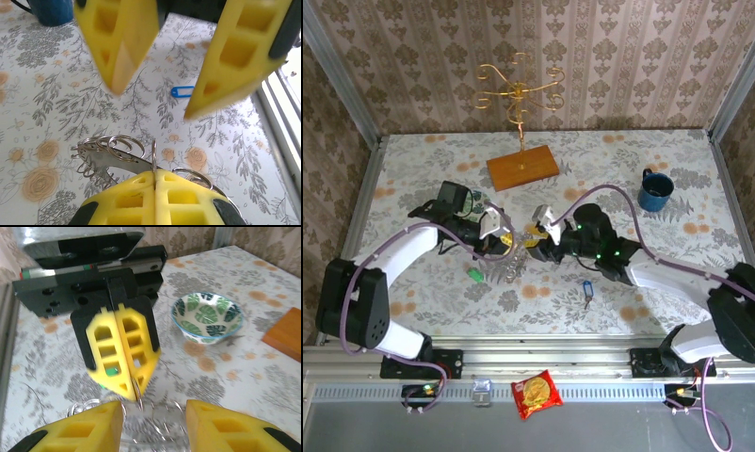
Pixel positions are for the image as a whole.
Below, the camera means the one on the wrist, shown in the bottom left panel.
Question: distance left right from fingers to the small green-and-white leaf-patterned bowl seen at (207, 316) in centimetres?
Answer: right by 11.4

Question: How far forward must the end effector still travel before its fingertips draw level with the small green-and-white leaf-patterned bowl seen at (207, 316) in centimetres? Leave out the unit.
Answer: 28.8

